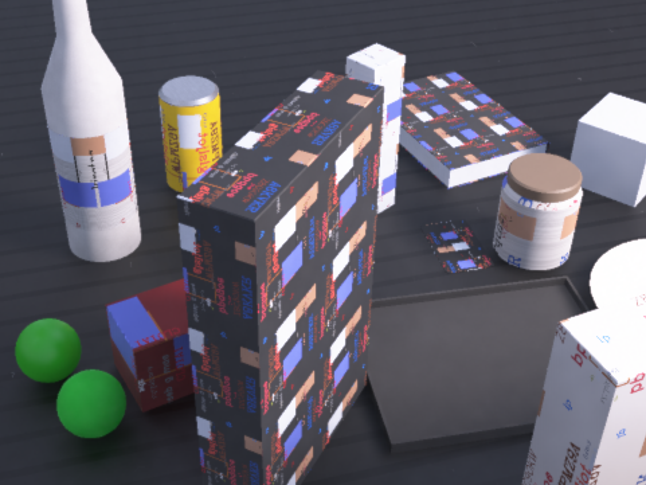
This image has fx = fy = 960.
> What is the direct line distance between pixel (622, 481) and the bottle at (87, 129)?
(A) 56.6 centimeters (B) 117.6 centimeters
(A)
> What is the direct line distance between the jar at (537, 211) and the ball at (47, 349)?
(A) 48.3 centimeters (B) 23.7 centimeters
(A)
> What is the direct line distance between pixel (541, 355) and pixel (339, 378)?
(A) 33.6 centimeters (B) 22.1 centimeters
(B)
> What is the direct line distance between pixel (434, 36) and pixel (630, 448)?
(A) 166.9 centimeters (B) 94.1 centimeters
(B)
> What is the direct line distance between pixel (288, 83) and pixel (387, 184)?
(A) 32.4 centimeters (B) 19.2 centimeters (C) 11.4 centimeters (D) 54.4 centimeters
(A)
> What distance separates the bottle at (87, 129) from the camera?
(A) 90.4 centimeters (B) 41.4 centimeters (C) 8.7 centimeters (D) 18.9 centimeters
(A)
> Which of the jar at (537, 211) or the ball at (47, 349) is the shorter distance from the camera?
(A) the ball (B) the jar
(A)
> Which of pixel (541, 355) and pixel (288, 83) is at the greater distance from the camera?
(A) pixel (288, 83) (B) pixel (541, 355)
(A)
